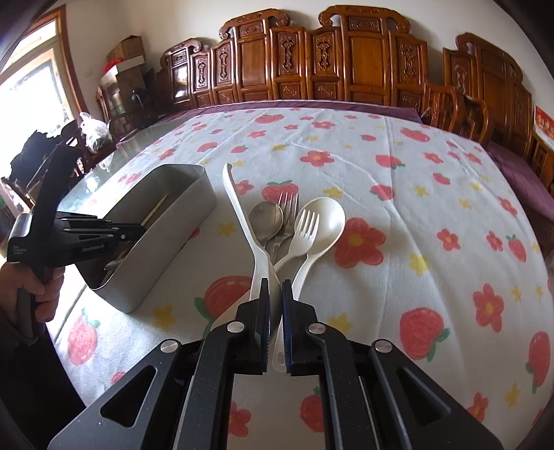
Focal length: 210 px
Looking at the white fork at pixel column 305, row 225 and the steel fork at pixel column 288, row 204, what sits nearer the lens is the white fork.
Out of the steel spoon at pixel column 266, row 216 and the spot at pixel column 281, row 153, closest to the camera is the steel spoon at pixel column 266, row 216.
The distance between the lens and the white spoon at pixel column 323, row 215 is 8 inches.
